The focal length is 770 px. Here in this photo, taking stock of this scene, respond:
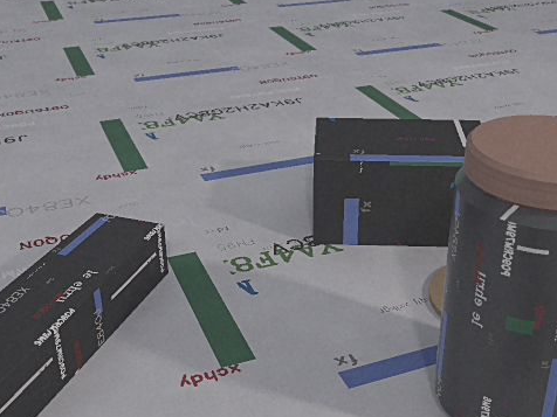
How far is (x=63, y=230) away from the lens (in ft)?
1.72

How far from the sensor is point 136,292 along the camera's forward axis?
44.0 cm

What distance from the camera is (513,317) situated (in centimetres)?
30.7

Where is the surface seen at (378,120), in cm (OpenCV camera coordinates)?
(6.9, -6.1, 53.1)

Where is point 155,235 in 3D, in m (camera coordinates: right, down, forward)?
(-0.071, 0.015, 0.451)

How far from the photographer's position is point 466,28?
98.5 cm

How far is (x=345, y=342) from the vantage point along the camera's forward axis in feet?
1.35

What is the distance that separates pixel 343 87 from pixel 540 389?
1.665 feet

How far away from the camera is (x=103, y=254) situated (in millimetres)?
429

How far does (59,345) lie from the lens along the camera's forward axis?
0.38 metres

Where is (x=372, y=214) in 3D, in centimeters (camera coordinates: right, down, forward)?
(6.0, 0.4, 49.1)

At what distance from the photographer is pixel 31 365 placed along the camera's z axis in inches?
14.01

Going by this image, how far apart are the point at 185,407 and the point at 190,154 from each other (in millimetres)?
300

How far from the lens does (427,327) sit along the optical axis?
42.2 cm

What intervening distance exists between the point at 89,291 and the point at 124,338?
0.04 meters
